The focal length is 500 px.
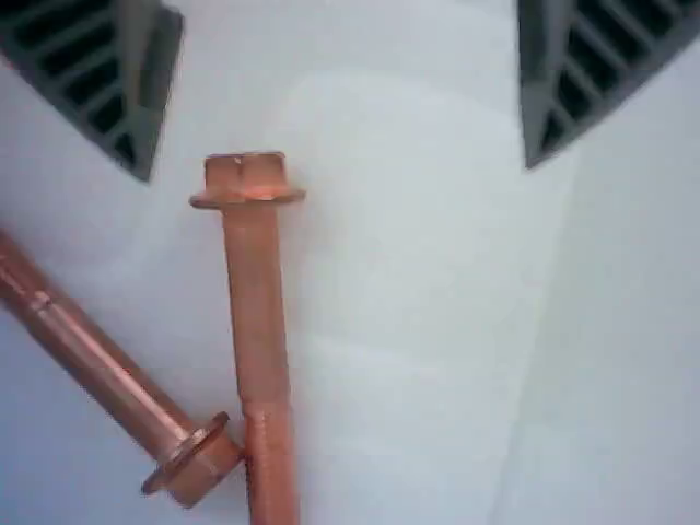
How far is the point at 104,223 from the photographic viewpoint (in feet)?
0.646

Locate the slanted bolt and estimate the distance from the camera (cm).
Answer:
(93, 366), 17.9 cm

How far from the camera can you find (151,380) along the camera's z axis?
7.47 inches

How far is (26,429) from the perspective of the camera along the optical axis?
0.629 ft

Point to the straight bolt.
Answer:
[254,317]

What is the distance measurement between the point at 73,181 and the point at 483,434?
191mm

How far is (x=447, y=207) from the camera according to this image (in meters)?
0.203

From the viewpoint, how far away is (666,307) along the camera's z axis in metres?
0.204

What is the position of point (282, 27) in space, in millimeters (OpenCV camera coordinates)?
(-22, -92, 201)

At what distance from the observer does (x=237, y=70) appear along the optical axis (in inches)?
7.89

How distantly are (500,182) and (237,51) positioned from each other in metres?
0.118

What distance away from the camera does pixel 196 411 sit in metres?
0.195

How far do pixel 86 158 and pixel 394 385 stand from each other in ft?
0.497

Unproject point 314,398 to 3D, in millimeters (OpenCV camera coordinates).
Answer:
(-9, 56, 197)

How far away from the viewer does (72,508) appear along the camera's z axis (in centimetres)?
19.1

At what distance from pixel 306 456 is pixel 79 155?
0.148 meters
